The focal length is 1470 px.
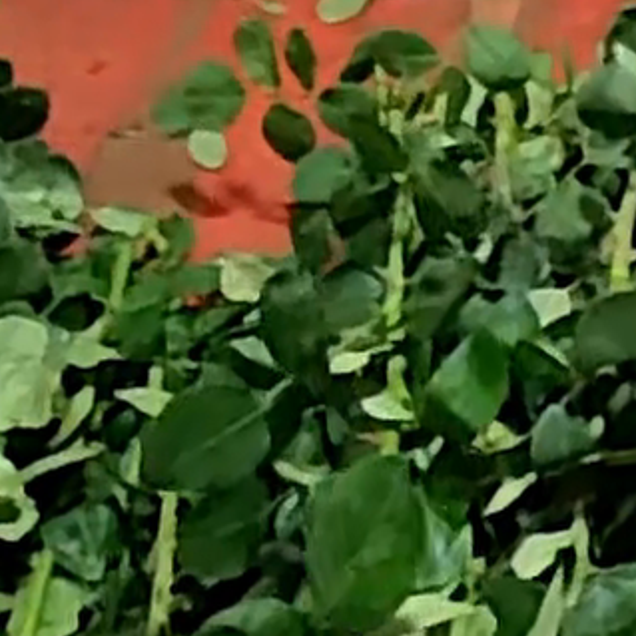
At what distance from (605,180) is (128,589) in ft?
0.941

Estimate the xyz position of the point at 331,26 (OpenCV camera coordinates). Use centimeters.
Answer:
(1.0, -20.7, 103.5)

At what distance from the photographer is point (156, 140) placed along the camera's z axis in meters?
0.964

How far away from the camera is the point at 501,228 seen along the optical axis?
57.6 centimetres

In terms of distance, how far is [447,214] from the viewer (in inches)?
23.47

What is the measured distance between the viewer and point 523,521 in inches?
20.80

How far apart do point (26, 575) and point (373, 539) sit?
0.302 metres

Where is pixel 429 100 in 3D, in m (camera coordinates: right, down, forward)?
(0.059, -0.114, 0.764)

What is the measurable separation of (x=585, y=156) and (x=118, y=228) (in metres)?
0.304

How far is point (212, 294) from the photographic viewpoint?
0.783 m

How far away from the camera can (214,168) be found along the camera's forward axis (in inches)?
36.71

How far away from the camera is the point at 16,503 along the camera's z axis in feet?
2.149

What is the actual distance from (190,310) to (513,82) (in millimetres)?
211

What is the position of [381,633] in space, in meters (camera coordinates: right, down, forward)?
(0.019, 0.091, 0.432)

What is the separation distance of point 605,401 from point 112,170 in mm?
466

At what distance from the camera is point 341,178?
69.9 centimetres

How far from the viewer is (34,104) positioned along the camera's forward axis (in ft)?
2.944
